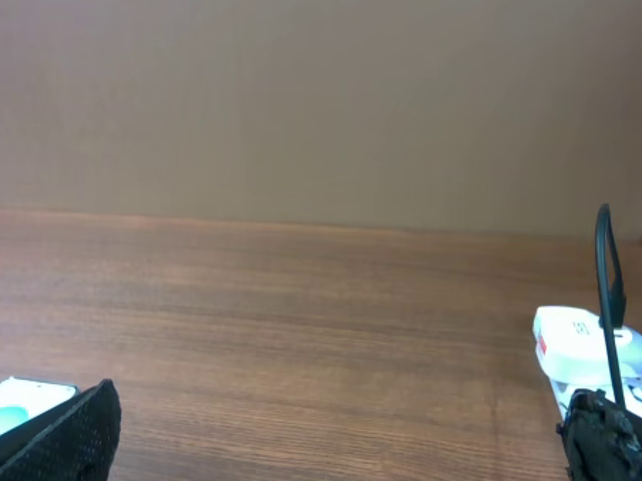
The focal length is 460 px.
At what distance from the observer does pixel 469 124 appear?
1.858 feet

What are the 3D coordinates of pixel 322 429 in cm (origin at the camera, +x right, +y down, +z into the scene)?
(0.1, 13.3, 32.5)

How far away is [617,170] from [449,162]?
20.8cm

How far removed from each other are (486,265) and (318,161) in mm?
254

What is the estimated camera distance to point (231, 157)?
2.094ft

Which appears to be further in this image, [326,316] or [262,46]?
[262,46]

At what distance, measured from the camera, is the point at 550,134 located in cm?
55.5

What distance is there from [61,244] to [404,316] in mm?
460

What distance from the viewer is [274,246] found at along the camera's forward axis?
0.595m

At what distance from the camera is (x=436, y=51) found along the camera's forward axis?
0.538 meters

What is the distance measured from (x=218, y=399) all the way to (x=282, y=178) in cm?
35.2

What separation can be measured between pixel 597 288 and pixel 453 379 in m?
0.235

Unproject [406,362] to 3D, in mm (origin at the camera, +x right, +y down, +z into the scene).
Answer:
(72, 103, 387)

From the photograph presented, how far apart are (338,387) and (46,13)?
590 millimetres

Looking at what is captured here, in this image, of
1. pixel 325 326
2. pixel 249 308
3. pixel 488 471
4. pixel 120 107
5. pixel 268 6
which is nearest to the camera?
pixel 488 471

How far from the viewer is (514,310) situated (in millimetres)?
450

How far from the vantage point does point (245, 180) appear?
649mm

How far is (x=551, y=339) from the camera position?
32.7cm

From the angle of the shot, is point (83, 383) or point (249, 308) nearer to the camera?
point (83, 383)

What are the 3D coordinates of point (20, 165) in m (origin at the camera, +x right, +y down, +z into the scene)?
(-0.444, -0.111, 0.701)

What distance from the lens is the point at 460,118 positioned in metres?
0.566

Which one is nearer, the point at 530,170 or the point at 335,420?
the point at 335,420

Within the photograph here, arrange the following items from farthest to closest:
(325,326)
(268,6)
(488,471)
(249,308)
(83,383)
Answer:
(268,6) → (249,308) → (325,326) → (83,383) → (488,471)
